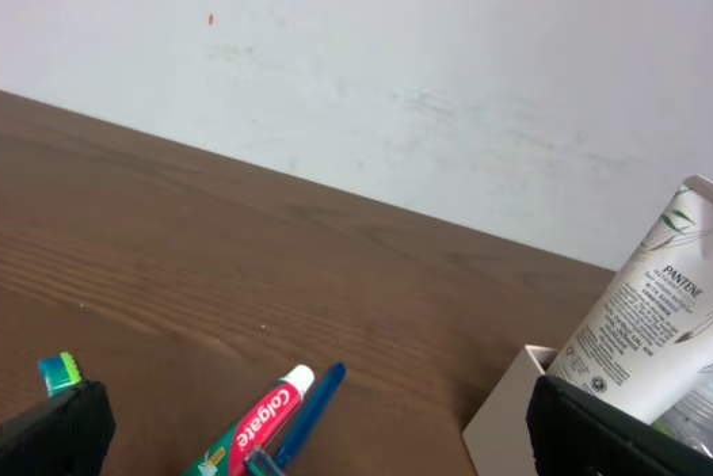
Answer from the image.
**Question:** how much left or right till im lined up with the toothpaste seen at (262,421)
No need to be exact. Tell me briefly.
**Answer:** 3 centimetres left or so.

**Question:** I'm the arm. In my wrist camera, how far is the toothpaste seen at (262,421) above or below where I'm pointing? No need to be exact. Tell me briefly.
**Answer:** Approximately 14 centimetres down.

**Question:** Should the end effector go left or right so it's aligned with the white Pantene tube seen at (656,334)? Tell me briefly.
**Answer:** For the white Pantene tube, it's right.

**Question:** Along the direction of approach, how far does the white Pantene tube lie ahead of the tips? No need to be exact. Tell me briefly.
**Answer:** About 9 centimetres along the axis.

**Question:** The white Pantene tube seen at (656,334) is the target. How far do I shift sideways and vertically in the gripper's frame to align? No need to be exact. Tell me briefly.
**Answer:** The gripper should go 16 centimetres right and 5 centimetres down.

